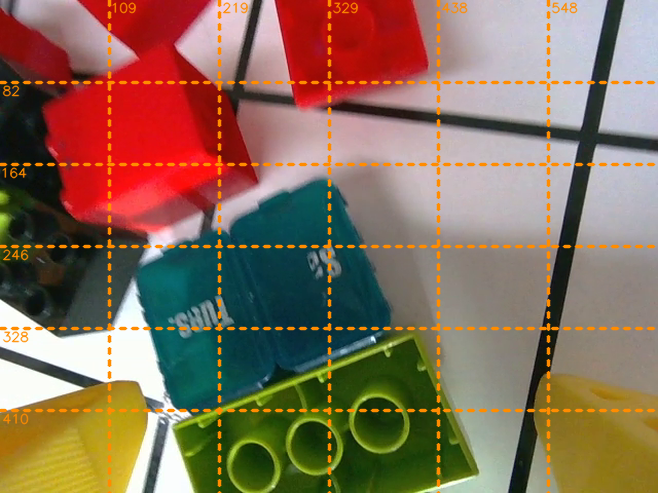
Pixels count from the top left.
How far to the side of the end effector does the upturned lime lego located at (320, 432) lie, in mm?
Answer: 4 millimeters left
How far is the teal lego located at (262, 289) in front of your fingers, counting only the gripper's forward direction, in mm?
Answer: 12 millimeters
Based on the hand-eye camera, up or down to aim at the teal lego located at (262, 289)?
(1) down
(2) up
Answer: 2
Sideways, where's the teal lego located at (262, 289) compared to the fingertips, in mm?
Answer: 17 millimeters left
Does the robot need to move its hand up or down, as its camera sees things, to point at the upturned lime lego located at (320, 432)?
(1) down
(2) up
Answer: 1
